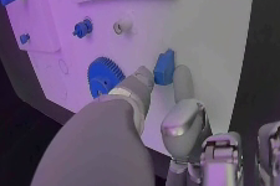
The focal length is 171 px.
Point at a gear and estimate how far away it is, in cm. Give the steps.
Pixel: (105, 77)
Endpoints: (88, 86), (116, 65)
Size in the image = √((116 − 88)² + (86 − 65)²) = 35 px
True size ≈ 4.2 cm
Distance = focal length × true size ÷ size in the image = 171 × 4.2 ÷ 35 = 20.5 cm
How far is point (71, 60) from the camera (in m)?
0.227
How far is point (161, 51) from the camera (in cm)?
16.0
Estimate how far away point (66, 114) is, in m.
0.349
